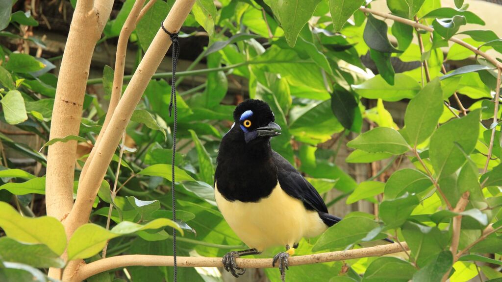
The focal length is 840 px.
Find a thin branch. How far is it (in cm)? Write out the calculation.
Position in the image: (421, 53)
Opposite edges: (415, 15), (428, 82)
Size in the image = √((428 − 415)² + (82 − 15)²) = 68 px
Actual size ≈ 8.9 cm
Depth = focal length × actual size / size in the image = 840 × 8.9 / 68 = 109.9 cm
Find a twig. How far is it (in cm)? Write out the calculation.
Position in the image: (114, 192)
Opposite edges: (102, 257), (124, 132)
Size in the image = √((124 − 102)² + (257 − 132)²) = 127 px
Actual size ≈ 14.0 cm
Depth = focal length × actual size / size in the image = 840 × 14.0 / 127 = 92.6 cm
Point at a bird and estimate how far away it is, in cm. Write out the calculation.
Position in the image: (263, 190)
Opposite edges: (239, 105), (283, 279)
Size in the image = √((283 − 239)² + (279 − 105)²) = 179 px
Actual size ≈ 22.3 cm
Depth = focal length × actual size / size in the image = 840 × 22.3 / 179 = 104.6 cm
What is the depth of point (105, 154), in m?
0.836
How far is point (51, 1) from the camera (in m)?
1.411
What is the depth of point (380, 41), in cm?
103.2
